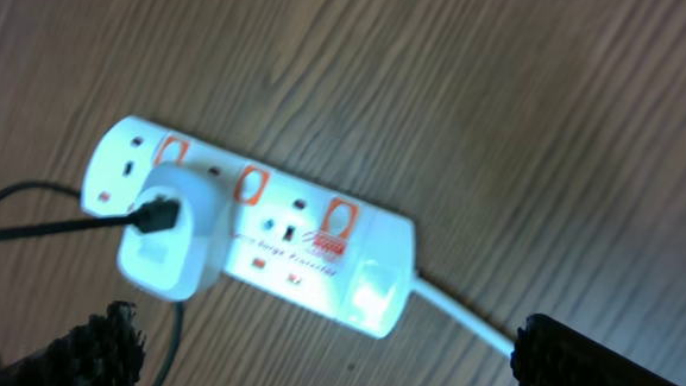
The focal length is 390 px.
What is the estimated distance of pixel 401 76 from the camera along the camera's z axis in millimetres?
225

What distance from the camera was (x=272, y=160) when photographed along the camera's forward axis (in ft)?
0.790

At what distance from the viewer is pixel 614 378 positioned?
6.6 cm

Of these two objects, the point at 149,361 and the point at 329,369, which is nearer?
the point at 329,369

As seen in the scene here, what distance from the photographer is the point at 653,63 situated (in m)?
0.201

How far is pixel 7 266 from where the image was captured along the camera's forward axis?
0.281 m

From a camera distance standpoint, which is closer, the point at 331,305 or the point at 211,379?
the point at 331,305

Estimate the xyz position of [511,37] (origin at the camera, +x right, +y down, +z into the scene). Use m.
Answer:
(0.093, -0.086, 0.213)

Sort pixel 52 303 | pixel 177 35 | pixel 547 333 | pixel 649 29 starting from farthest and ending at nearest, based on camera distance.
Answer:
pixel 52 303, pixel 177 35, pixel 649 29, pixel 547 333

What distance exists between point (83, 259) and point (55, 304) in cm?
4.3

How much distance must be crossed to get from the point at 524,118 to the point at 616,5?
0.074 m

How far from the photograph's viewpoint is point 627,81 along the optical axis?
0.204 metres

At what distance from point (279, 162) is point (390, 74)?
0.279ft

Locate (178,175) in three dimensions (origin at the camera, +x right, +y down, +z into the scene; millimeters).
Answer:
(-82, -9, 191)

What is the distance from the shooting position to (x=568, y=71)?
209 millimetres

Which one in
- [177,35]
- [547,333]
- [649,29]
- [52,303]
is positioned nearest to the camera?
[547,333]

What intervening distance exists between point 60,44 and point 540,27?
315mm

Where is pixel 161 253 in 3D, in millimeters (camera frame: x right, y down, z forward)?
(-90, 30, 189)

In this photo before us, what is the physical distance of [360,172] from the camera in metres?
0.231

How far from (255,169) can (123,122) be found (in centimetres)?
9.1

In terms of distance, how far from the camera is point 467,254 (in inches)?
8.69

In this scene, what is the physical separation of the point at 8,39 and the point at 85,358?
317 mm

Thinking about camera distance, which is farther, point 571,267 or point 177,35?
point 177,35
